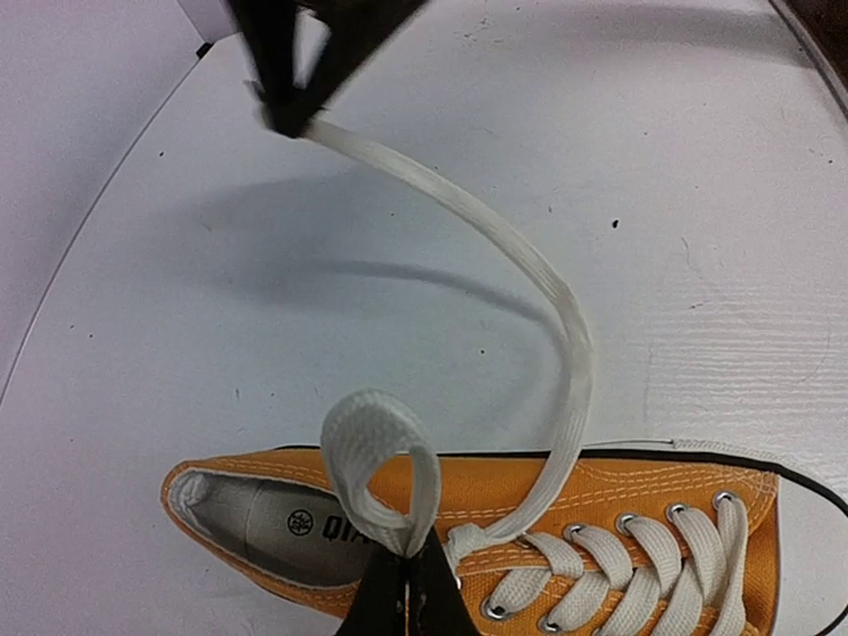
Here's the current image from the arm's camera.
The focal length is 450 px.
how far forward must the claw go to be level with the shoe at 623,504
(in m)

0.021 m

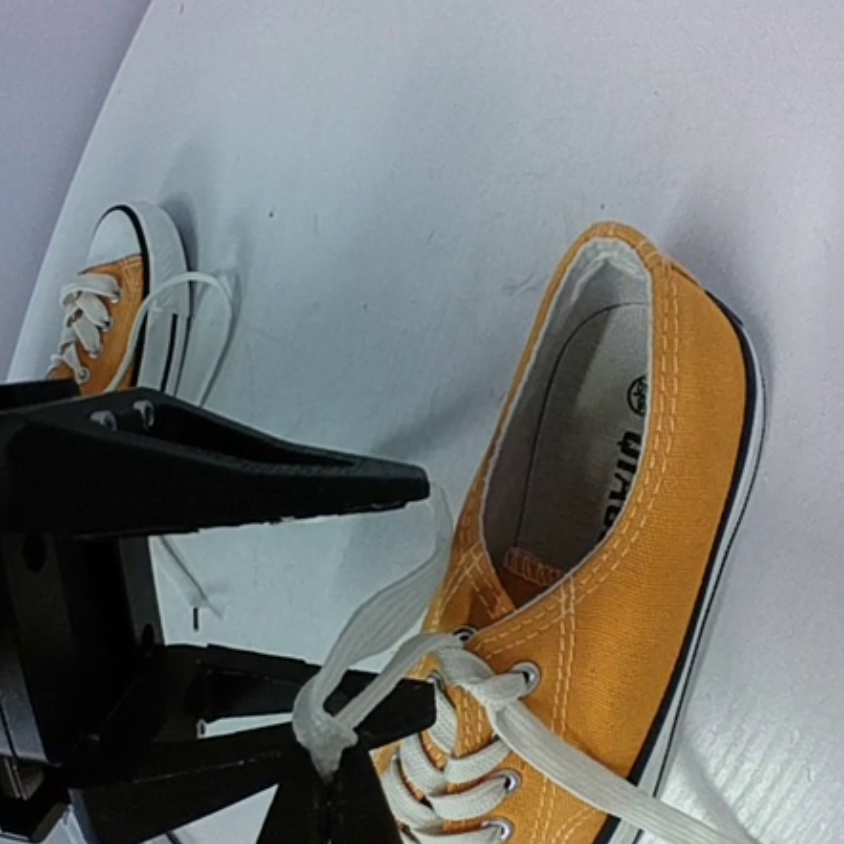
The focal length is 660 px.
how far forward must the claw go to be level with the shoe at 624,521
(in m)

0.050 m

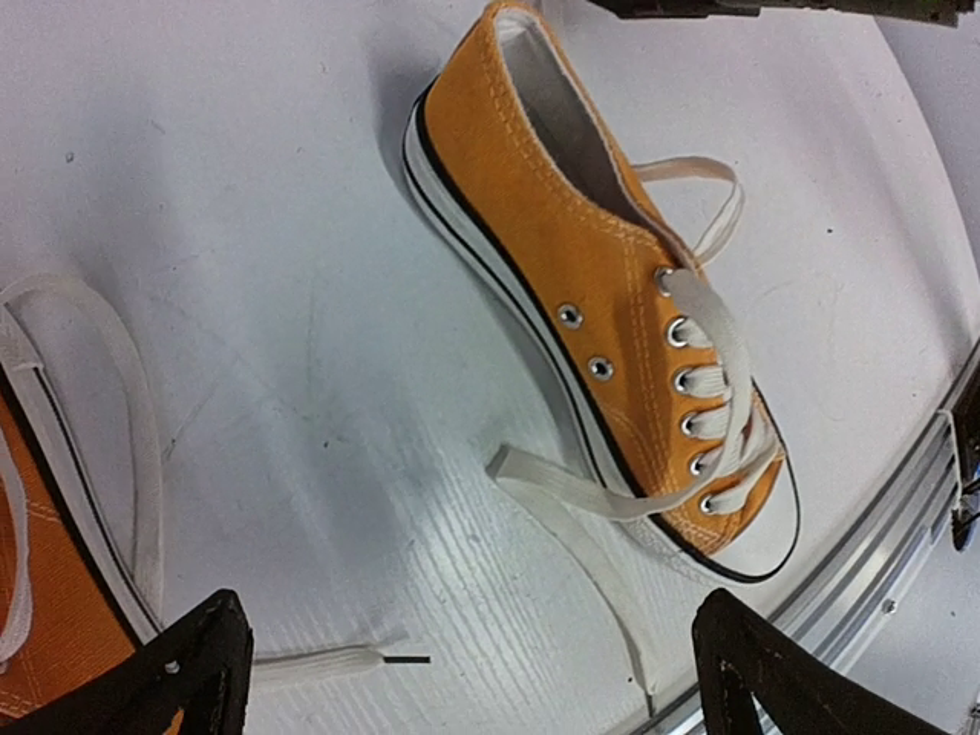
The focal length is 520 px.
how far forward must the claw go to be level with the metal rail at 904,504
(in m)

0.148 m

